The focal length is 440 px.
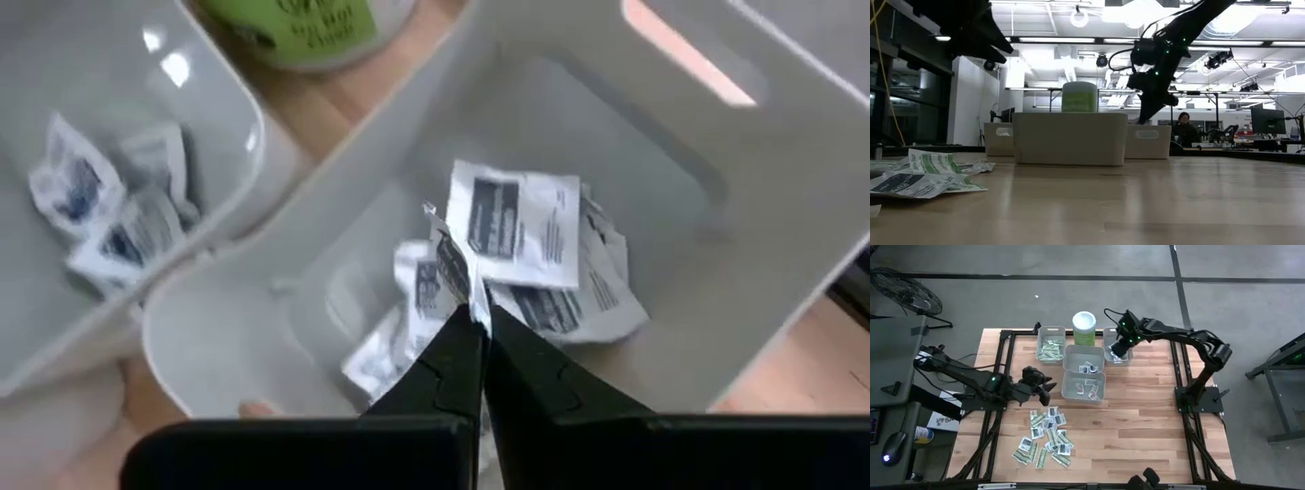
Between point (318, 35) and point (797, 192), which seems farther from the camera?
point (318, 35)

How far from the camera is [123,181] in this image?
0.201m

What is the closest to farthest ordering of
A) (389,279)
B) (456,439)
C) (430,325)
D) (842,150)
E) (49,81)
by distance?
(456,439) < (842,150) < (430,325) < (389,279) < (49,81)

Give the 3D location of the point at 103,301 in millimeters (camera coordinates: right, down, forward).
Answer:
(-161, 27, 207)

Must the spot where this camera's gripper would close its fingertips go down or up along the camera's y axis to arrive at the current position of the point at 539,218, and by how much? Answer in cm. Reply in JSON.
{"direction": "up", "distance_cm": 2.9}

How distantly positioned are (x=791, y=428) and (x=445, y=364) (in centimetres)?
4.7

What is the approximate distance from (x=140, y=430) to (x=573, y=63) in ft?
0.866

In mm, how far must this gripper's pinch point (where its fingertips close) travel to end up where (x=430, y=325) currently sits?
76

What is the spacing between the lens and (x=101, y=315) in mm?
129

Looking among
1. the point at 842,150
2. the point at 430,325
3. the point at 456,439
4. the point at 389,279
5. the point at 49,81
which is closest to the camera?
the point at 456,439

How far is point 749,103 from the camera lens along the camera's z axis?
14.4cm

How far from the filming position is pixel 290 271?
195 millimetres

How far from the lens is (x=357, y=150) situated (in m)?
0.163

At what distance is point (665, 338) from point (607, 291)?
2.9 cm

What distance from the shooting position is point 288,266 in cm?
19.1

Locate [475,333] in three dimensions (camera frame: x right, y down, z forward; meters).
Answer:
(0.006, 0.017, 0.086)

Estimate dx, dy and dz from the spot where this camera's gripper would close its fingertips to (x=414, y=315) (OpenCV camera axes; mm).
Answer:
(-22, 11, 74)

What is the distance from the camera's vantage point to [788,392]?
0.187 m

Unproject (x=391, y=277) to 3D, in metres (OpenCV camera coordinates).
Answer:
(-0.024, 0.015, 0.202)

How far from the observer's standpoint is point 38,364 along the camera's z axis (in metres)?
0.130

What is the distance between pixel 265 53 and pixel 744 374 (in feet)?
0.704

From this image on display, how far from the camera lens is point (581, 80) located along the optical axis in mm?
198

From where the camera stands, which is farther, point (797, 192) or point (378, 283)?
point (378, 283)

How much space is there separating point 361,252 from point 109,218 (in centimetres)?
11.6

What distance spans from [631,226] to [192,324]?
176 millimetres

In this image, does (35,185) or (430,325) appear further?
(35,185)

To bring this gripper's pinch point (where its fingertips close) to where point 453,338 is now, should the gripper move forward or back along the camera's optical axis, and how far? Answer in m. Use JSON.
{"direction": "back", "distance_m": 0.025}
